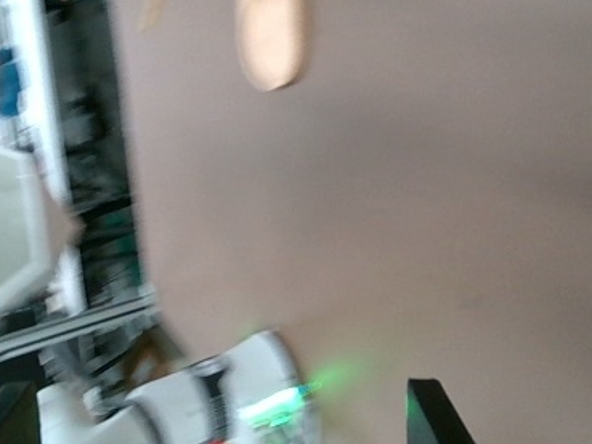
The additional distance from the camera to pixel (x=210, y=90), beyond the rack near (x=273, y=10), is 24.6cm.
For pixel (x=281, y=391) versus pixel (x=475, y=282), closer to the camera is pixel (x=475, y=282).
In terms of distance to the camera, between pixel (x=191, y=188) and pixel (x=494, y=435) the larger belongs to pixel (x=191, y=188).
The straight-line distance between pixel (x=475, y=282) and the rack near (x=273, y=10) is 42.4cm.
